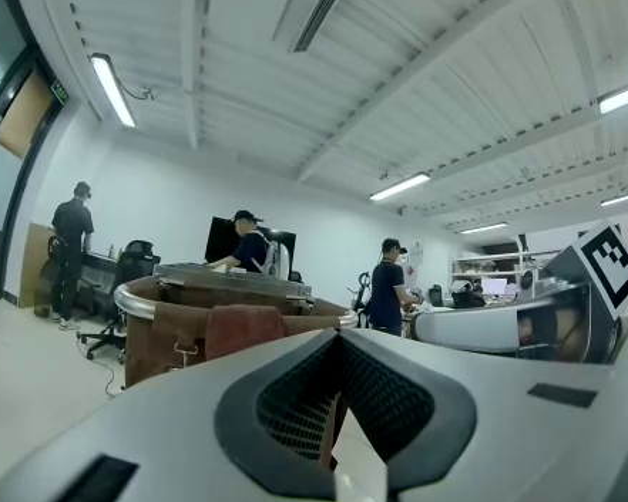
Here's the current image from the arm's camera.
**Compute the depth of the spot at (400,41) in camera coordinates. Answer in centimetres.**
115.7 centimetres or so.

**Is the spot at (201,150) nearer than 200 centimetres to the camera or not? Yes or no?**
No

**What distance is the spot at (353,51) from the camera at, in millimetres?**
The camera is 1345 millimetres from the spot at (353,51).

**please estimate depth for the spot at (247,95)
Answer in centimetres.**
The spot at (247,95) sits about 204.0 centimetres away.

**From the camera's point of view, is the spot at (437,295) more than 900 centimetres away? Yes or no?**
No

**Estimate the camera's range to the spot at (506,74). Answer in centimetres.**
The camera is 110.0 centimetres from the spot at (506,74).

